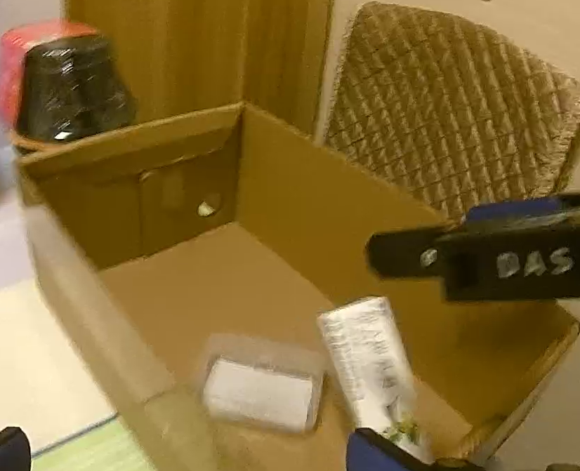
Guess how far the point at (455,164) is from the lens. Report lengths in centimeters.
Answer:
76.0 cm.
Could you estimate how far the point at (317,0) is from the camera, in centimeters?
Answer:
88.1 cm.
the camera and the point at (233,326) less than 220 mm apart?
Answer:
No.
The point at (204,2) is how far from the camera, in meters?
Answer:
0.726 m.
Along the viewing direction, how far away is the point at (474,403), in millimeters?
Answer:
357 mm.
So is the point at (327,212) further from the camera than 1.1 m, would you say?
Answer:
No.
